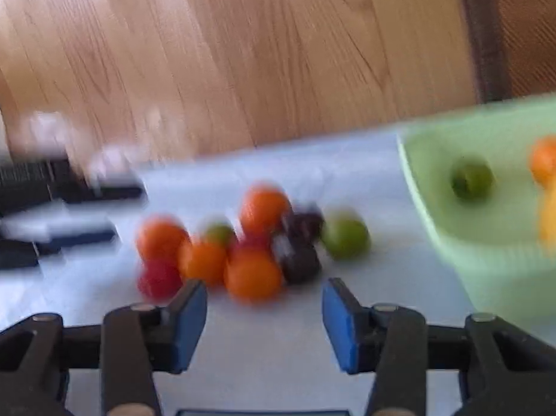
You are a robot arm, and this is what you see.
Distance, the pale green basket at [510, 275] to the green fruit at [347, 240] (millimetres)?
117
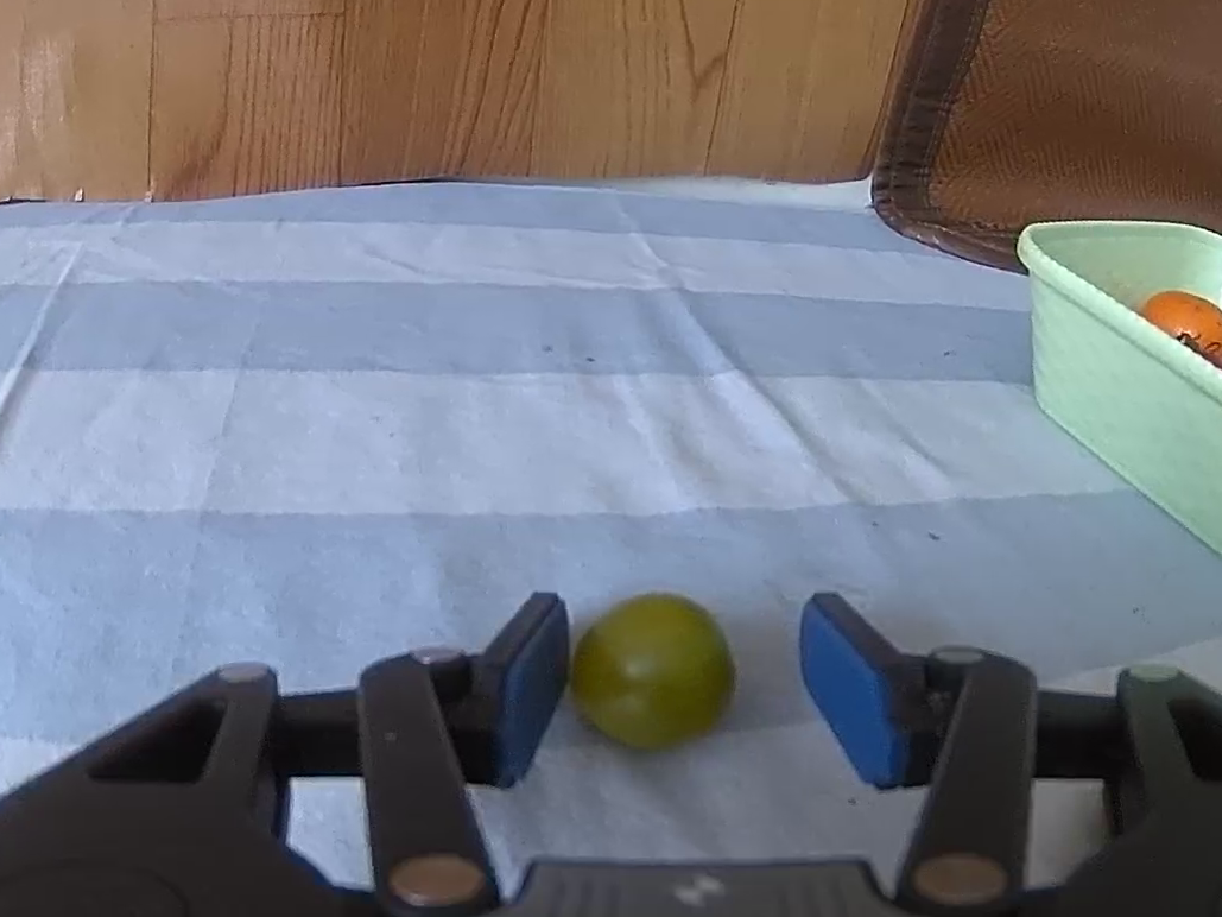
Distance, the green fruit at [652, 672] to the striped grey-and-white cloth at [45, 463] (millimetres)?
156
